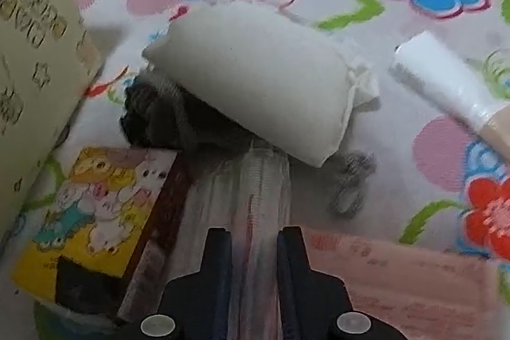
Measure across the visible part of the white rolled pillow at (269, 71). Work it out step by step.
Real size ~ 7.3 cm
Endpoints: (183, 16), (348, 122)
Apparent size = sqrt((348 - 183)**2 + (122 - 16)**2) = 196 px
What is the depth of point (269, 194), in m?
0.147
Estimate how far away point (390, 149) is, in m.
0.182
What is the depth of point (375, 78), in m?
0.197
